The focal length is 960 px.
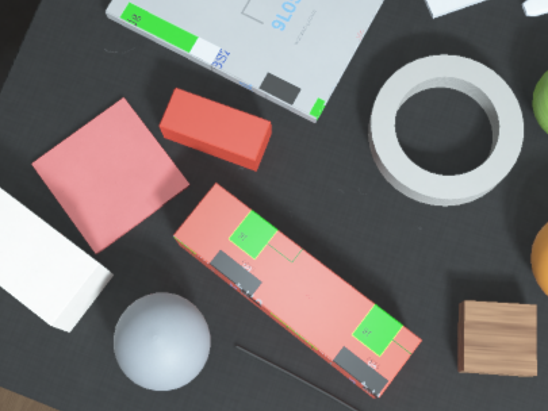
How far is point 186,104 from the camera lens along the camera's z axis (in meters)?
0.704

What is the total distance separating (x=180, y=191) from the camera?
72.1cm

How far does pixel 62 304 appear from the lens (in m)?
0.648

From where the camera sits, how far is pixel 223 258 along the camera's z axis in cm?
67.1

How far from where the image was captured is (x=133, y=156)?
727 mm

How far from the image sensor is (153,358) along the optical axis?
0.635 m

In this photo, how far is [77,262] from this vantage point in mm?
654

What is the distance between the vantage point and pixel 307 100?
2.381ft

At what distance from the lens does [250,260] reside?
67.1 cm
